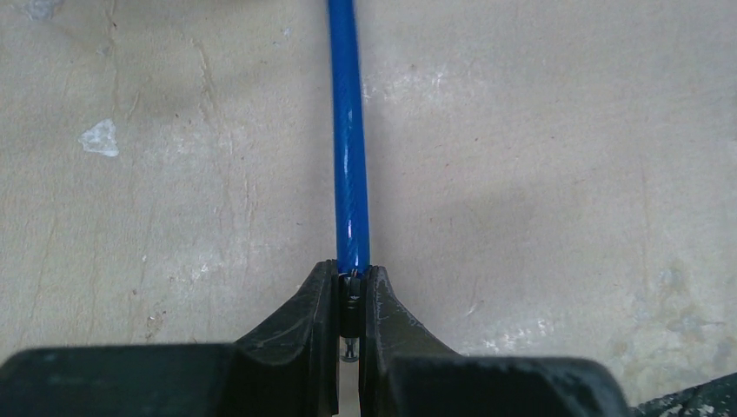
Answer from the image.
Comparing the spot at pixel 686,102 and the spot at pixel 169,232, the more distant object is the spot at pixel 686,102.
The distance between the lens and the spot at pixel 87,117 is 16.7 centimeters.
The image puts the spot at pixel 82,175 at a depth of 16.4 centimeters.
Between the spot at pixel 169,232 and the spot at pixel 700,297, the distance is 25.9 centimeters.
From the look of it, the spot at pixel 593,182 is 18.8 centimeters from the camera.
The spot at pixel 700,297 has a depth from the camera of 18.6 centimeters.
The distance between the lens and the spot at pixel 554,281 is 18.0 centimeters.
